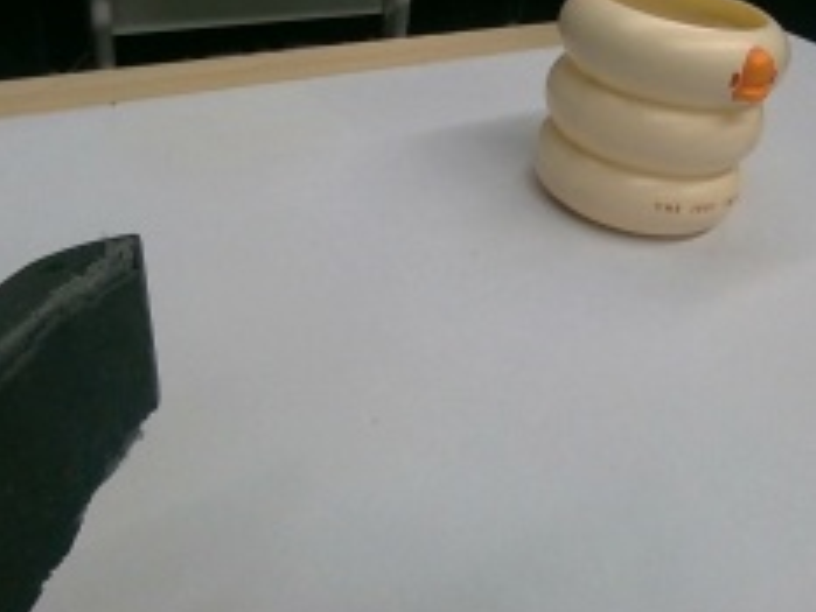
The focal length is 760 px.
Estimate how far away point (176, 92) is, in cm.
42.6
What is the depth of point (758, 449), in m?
0.251
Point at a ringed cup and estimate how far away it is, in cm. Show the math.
Pixel: (660, 106)
Edge pixels: (546, 81), (757, 133)
Size in the image = √((757 - 546)² + (133 - 81)²) = 217 px
Physical size ≈ 9.6 cm
Depth = focal length · physical size / size in the image = 760 · 9.6 / 217 = 33.6 cm
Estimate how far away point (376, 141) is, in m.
0.405
